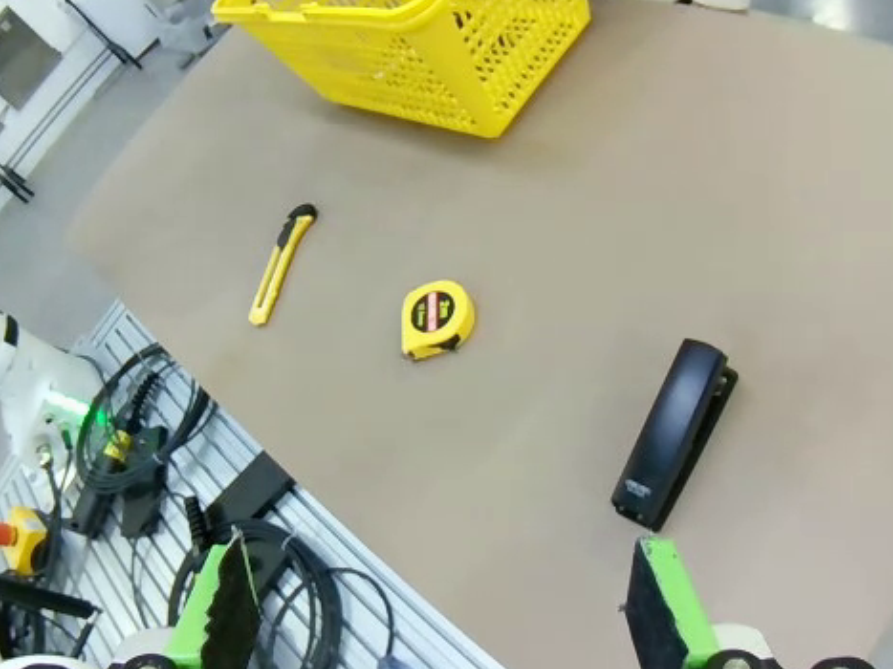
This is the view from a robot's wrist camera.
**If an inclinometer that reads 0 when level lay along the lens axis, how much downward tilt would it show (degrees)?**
Roughly 51 deg.

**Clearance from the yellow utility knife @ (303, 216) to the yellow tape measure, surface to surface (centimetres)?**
Roughly 16.9 cm.

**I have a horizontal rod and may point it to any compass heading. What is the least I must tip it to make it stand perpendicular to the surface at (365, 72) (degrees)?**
Roughly 7 deg.

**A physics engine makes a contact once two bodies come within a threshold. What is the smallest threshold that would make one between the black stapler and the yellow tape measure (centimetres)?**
Roughly 17.5 cm.

